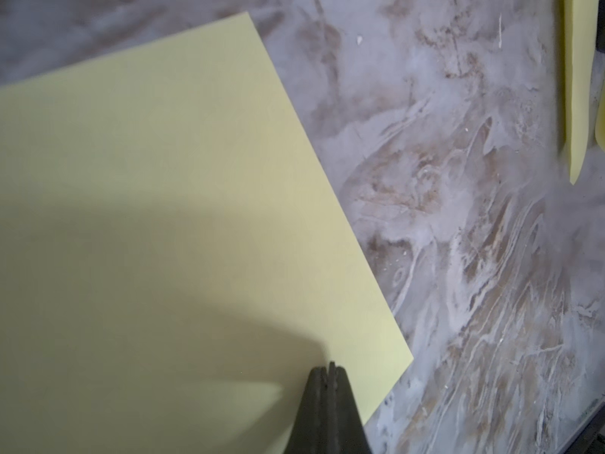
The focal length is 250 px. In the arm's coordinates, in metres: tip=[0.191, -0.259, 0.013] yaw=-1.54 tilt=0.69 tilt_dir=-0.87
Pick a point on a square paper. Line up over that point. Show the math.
Square paper: at (146, 216)
Going straight down, the gripper lands at: (324, 371)
Error right in the picture: about -0.053 m
Error up in the picture: about 0.056 m
Picture right, in the arm's axes = (cos(yaw), sin(yaw)) = (cos(-1.54), sin(-1.54)) = (0.031, -1.000)
Picture up, in the arm's axes = (-sin(yaw), cos(yaw)) = (1.000, 0.031)
Move = error right * picture right + error up * picture up = -0.053 * (0.031, -1.000) + 0.056 * (1.000, 0.031) = (0.054, 0.055) m
Target = tip + move = (0.191, -0.259) + (0.054, 0.055) = (0.245, -0.204) m
Distance to move = sqrt(0.054^2 + 0.055^2) = 0.077 m
Lined up before the move (within 0.02 m)? 0.077 >= 0.02, so no
